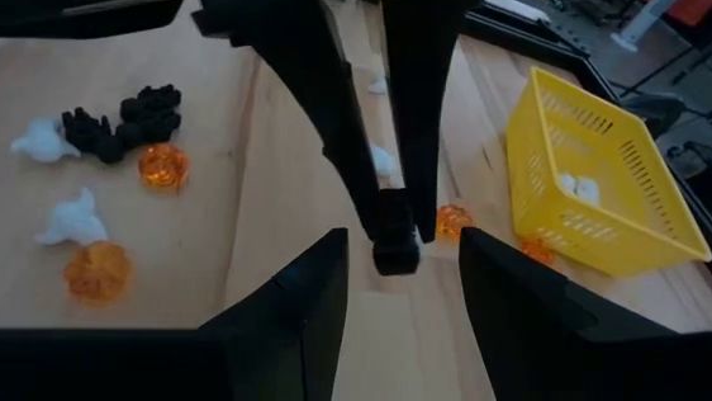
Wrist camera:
[request] In the approach direction, what's the distance between the fingertips and the yellow bin at <575, 136>, in inches? Leave out the unit.
[reply] 10.2
[request] Is the white ghost at <74, 223> found on the right side of the jaws from the camera's view? Answer yes or no.
[reply] No.
[request] Would lining up on the yellow bin at <575, 136> mean heading right? Answer yes or no.
[reply] Yes.
